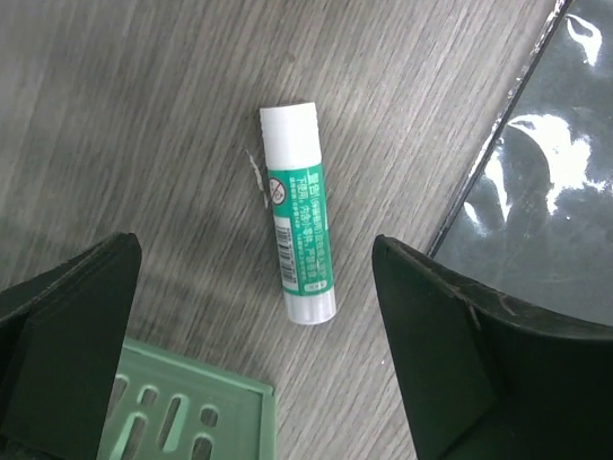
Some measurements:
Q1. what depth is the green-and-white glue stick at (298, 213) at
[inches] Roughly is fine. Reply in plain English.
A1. From where the picture was taken, the green-and-white glue stick at (298, 213) is about 6in away.

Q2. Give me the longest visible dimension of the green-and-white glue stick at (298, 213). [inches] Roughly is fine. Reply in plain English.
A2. In real life, the green-and-white glue stick at (298, 213) is about 3in long.

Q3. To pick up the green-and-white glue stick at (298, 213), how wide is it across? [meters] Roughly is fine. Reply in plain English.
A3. The span of the green-and-white glue stick at (298, 213) from edge to edge is 0.02m.

